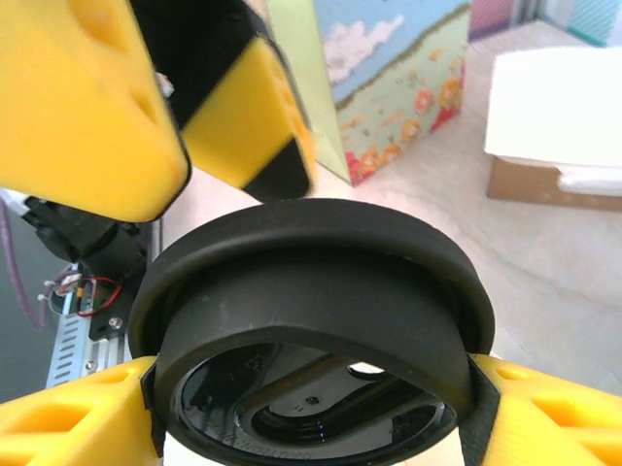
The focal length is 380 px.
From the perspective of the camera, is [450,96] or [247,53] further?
[450,96]

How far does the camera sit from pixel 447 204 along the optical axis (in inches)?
17.74

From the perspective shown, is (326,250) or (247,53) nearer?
(326,250)

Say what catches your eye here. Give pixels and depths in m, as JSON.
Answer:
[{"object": "black lid", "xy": [311, 292], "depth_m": 0.064}]

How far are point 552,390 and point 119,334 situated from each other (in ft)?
1.485

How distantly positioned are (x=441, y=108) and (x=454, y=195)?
14.4 cm

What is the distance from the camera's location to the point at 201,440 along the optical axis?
0.088 metres

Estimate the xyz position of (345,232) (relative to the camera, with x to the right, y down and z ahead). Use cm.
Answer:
(0.7, 0.0, 6.6)

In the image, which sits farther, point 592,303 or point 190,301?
point 592,303

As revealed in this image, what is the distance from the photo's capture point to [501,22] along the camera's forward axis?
732mm

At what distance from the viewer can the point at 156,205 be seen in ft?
0.228

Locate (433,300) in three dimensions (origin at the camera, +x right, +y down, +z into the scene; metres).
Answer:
(0.025, 0.013, 0.075)

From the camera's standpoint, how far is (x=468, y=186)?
46.0 centimetres

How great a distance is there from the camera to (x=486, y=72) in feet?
1.976

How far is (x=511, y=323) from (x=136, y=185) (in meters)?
0.366

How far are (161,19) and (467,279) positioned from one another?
0.127m

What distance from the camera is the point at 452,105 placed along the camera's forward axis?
0.534m

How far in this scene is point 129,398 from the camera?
0.238ft
